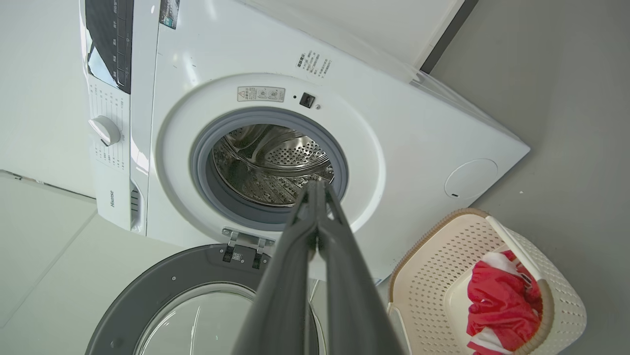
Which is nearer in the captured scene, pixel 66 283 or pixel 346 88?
pixel 346 88

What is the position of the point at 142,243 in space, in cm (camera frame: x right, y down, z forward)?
(-83.8, 33.5, 118.6)

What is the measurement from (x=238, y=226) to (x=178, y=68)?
0.396 meters

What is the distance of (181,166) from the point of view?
518 mm

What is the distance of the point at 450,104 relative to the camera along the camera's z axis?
1.387 feet

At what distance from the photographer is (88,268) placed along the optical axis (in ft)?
3.362

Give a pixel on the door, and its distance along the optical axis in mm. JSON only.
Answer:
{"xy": [197, 291], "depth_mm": 536}

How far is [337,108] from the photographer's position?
43.8cm

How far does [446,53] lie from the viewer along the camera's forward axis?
0.887m

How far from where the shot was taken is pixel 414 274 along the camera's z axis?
56.6 centimetres

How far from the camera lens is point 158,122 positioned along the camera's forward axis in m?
0.440

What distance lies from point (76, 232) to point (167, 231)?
89.7 centimetres

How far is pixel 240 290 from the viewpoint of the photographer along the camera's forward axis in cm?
56.8

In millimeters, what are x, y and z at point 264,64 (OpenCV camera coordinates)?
(-76, -173, 376)

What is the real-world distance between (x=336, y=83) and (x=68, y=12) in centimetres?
101.3

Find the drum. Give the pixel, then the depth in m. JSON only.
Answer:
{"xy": [273, 167], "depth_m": 0.972}

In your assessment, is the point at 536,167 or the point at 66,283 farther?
the point at 66,283

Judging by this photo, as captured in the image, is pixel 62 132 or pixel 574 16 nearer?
pixel 574 16

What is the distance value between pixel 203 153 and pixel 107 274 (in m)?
0.993
